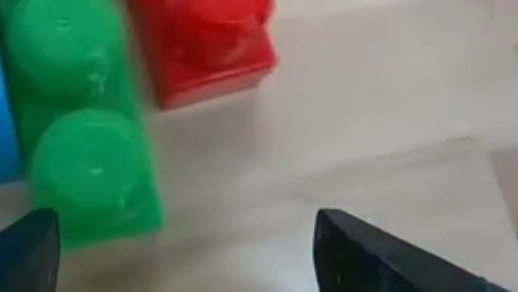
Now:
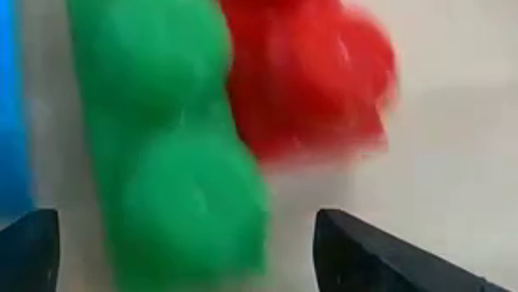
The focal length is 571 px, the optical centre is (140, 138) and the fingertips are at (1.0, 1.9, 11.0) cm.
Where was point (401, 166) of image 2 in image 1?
[299, 83]
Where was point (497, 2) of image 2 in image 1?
out of view
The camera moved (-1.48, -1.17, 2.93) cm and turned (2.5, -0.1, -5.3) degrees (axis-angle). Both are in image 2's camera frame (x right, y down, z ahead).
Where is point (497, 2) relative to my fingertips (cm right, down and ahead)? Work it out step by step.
In image 1: out of view, so can't triangulate
Depth by eye ≈ 16.3 cm
Right of the camera = (x − centre x) × depth / focal length = (497 − 140) × 16.3 / 571 = 10.2 cm
Down from the camera = (y − centre y) × depth / focal length = (2 − 138) × 16.3 / 571 = -3.9 cm
Offset = (right, down, depth) − fingertips = (10.2, -3.9, 16.3) − (1.0, 1.9, 11.0) = (9.2, -5.8, 5.3) cm
Between the fingers? no
